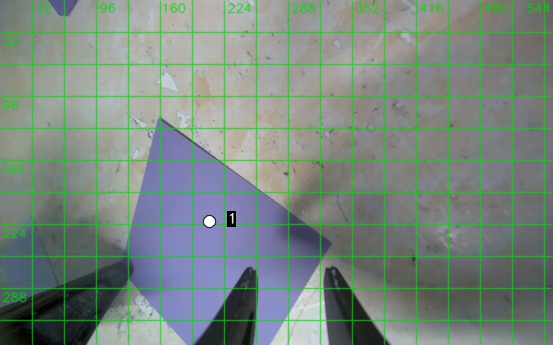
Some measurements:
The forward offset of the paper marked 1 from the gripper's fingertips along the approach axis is 4.5 centimeters.
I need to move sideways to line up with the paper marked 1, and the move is 5.4 centimeters left.
